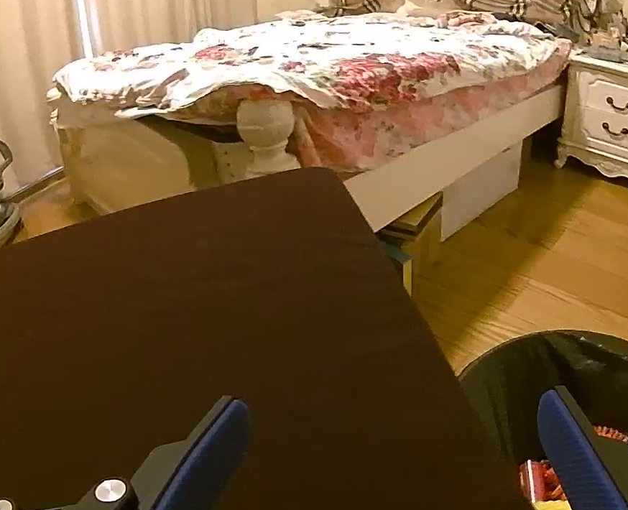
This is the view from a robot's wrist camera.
Taking depth into account, the point at <190, 146> and the point at <320, 455> are 81 cm apart.
In camera coordinates, the point at <320, 455> has a depth of 19 cm.
In this image, the depth of the point at <491, 43> is roughly 122 cm.
Seen from the camera, the point at <491, 125> lies at a depth of 124 cm.
The distance from the camera to the point at <190, 146> is 89 cm.
